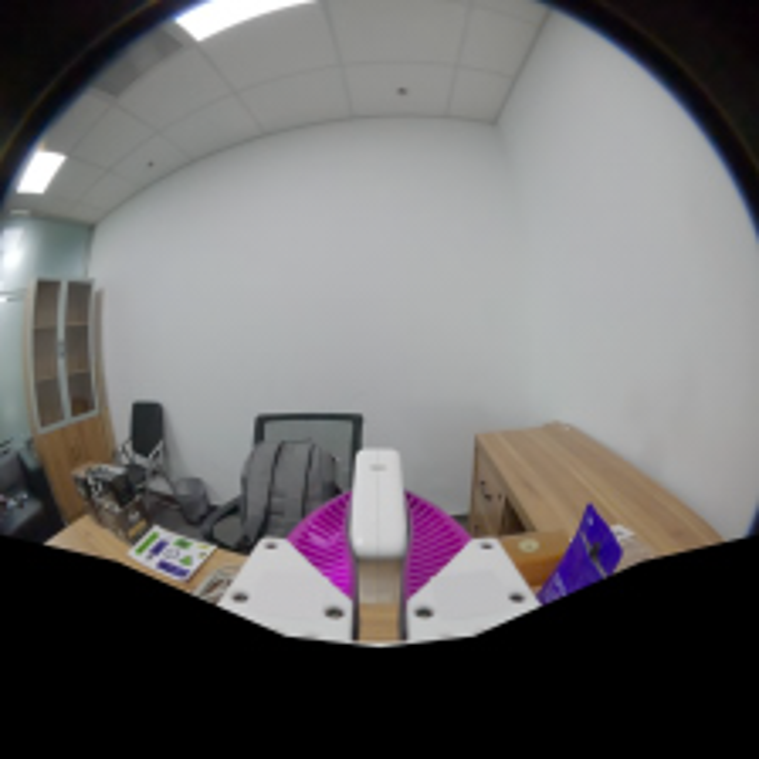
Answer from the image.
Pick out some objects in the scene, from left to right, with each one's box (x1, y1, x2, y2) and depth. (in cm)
1. black mesh office chair: [122, 400, 173, 498], 149.6 cm
2. green and white booklet: [129, 525, 217, 579], 40.2 cm
3. trash bin: [173, 478, 210, 525], 148.0 cm
4. black mesh office chair: [203, 413, 363, 549], 100.7 cm
5. gray backpack: [237, 440, 339, 549], 84.7 cm
6. wooden desk: [471, 424, 722, 556], 70.0 cm

